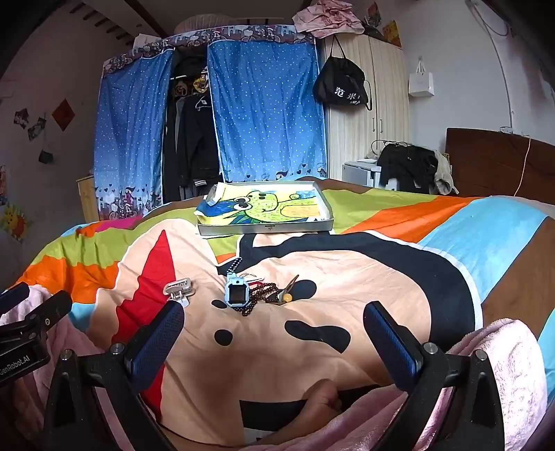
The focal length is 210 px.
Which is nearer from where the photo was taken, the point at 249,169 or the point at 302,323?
the point at 302,323

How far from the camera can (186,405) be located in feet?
0.569

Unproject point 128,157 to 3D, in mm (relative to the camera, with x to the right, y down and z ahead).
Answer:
(-966, -558, 1091)

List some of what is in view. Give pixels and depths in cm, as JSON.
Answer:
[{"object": "quilt", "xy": [364, 274], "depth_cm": 38.0}, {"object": "tray", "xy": [267, 227], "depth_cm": 51.5}]

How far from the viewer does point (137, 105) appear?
95.4cm

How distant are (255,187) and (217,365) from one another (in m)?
0.584

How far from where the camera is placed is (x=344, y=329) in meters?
0.285

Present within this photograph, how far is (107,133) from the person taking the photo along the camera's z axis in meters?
1.009

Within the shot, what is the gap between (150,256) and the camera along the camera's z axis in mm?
474

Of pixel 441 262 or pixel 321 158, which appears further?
pixel 321 158

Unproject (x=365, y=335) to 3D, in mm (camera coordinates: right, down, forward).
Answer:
(129, 134, 262)

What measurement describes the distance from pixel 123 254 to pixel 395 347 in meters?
0.607

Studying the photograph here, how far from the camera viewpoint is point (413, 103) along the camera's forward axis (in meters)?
1.111

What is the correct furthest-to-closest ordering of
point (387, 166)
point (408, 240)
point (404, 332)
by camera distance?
point (387, 166) > point (408, 240) > point (404, 332)

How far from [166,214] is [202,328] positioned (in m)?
0.441

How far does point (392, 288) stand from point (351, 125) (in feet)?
4.154

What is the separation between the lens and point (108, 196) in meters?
1.171

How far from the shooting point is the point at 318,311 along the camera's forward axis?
1.116ft
